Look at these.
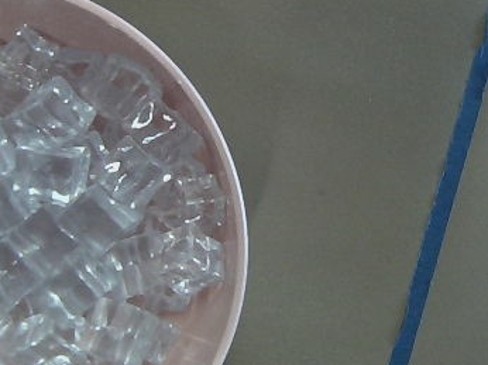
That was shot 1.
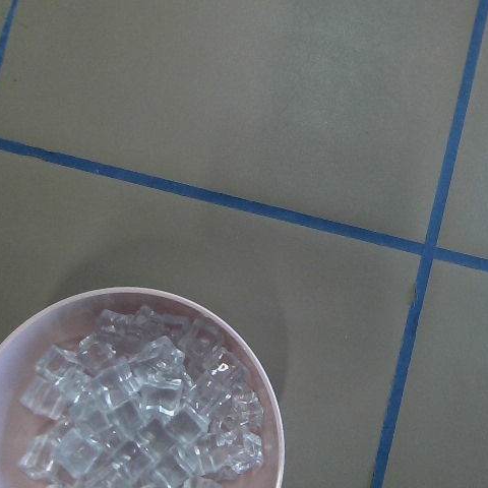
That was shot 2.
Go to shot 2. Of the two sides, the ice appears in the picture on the left.
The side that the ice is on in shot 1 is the left.
